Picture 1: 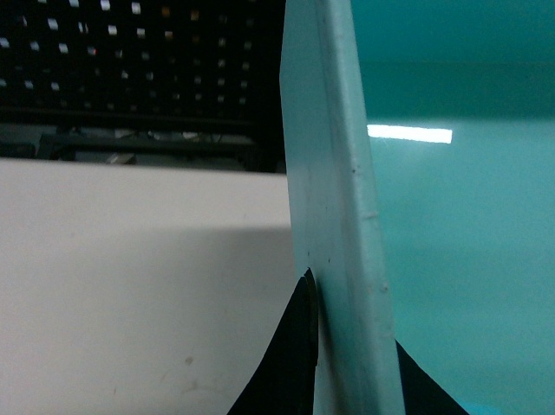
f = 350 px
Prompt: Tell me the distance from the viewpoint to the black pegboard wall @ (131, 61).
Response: 490mm.

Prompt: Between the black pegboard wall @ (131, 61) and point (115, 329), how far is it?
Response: 385mm.

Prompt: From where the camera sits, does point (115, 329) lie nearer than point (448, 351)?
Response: No.

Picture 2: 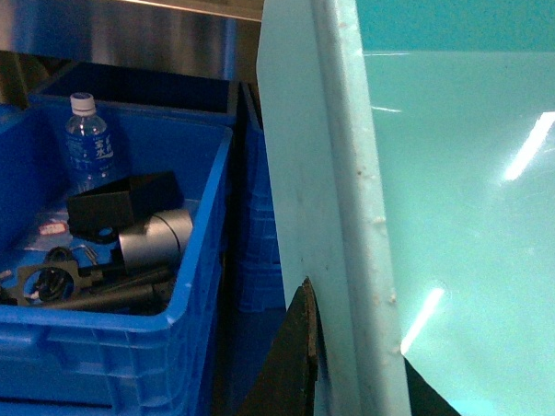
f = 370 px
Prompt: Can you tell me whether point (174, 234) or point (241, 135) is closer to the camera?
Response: Point (174, 234).

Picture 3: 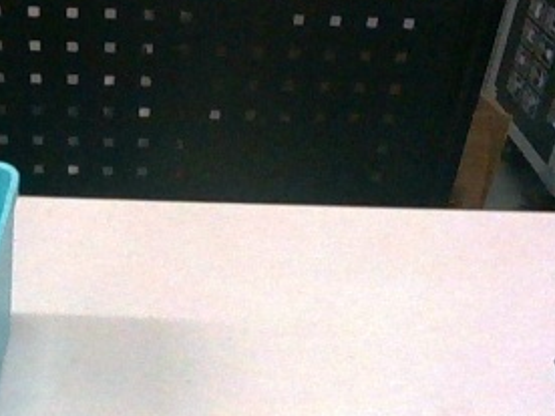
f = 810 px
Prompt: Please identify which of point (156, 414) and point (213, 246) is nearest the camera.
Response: Point (156, 414).

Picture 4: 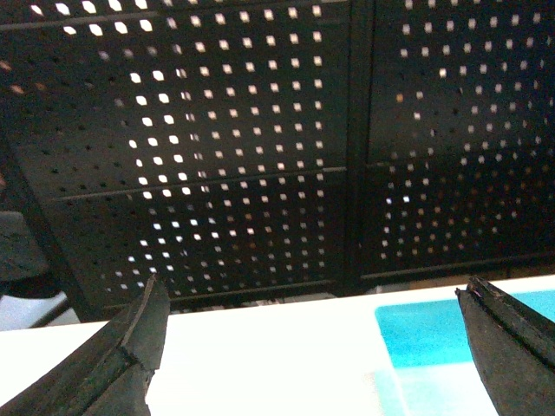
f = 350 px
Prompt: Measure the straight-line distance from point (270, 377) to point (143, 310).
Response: 362mm.

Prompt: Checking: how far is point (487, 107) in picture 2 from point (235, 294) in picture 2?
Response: 760mm.

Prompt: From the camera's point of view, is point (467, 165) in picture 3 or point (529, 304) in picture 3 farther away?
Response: Point (467, 165) in picture 3.

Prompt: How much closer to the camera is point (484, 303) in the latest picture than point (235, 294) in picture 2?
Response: 775mm.

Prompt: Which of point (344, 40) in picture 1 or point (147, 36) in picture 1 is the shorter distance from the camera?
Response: Point (344, 40) in picture 1.

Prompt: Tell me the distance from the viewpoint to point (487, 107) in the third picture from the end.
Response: 177mm.

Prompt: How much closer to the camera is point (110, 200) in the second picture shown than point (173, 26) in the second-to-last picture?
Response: 285mm.

